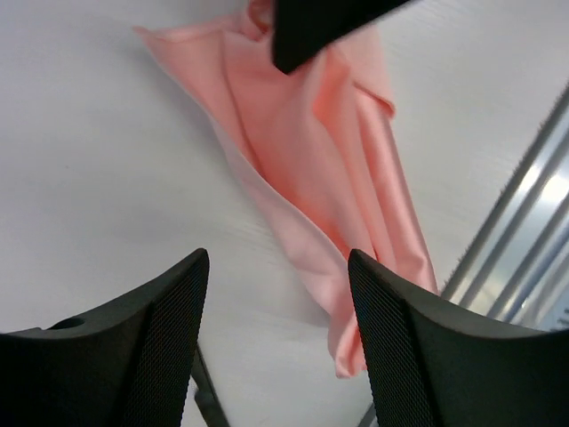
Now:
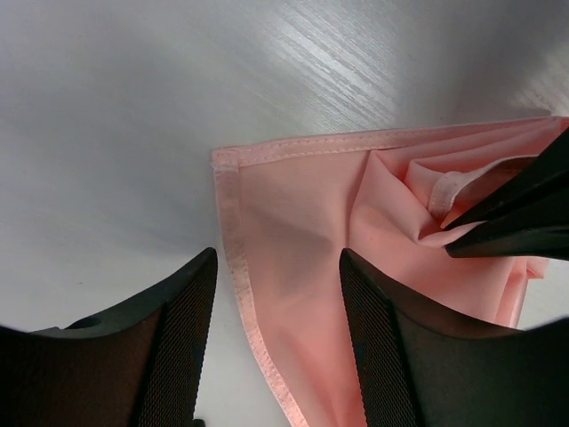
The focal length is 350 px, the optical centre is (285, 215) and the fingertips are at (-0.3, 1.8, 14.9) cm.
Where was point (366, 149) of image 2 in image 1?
[219, 29]
